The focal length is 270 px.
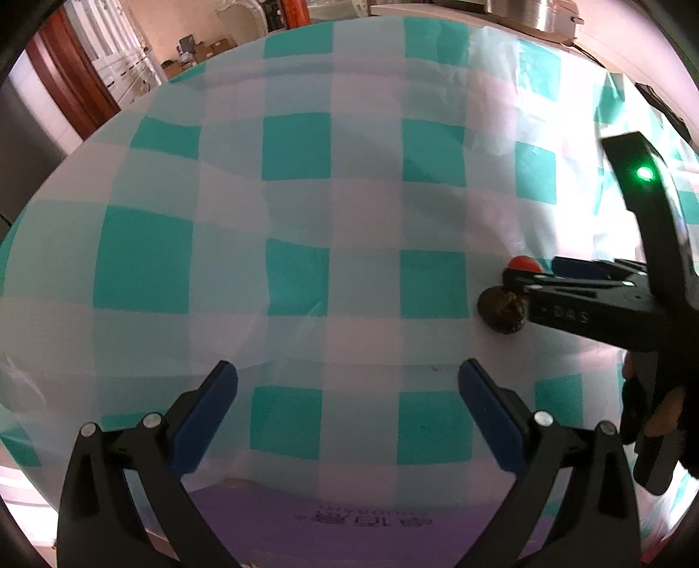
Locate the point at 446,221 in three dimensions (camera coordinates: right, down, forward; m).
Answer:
(0.080, -0.058, 0.203)

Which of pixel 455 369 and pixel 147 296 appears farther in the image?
pixel 455 369

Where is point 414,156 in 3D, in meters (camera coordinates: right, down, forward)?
(0.052, -0.107, 0.187)

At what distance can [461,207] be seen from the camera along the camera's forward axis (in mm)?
200

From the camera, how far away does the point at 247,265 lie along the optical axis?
17.6 cm

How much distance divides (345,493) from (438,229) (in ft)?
0.709

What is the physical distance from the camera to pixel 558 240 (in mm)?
199

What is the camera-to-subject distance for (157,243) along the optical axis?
0.413ft

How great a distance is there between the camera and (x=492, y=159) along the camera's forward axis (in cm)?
18.6

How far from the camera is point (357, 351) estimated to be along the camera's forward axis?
195mm

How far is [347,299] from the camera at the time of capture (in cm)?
20.7

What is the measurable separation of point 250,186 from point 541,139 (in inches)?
10.52

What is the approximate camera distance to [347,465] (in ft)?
0.536

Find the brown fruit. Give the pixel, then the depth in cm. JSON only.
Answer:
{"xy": [500, 309], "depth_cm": 17.2}

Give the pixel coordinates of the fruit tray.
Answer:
[371, 524]

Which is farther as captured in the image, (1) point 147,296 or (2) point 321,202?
(2) point 321,202

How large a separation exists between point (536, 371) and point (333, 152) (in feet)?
0.772

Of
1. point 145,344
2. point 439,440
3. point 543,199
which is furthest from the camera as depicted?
point 543,199

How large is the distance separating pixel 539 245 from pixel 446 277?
105mm

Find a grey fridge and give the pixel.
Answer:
(25,130)
